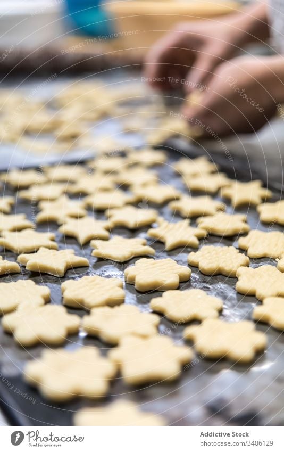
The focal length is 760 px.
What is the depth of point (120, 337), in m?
0.46
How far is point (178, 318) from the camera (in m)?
0.48
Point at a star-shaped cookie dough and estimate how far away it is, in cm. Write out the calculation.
Pixel: (70, 373)
Edge pixels: (24, 374), (116, 371)
Size in the image = √((116 - 24)² + (374 - 371)²) = 92 px
Real size ≈ 5.3 cm
Distance from the camera = focal length × real size / size in the image = 760 × 5.3 / 92 = 43.8 cm
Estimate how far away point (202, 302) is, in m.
0.50
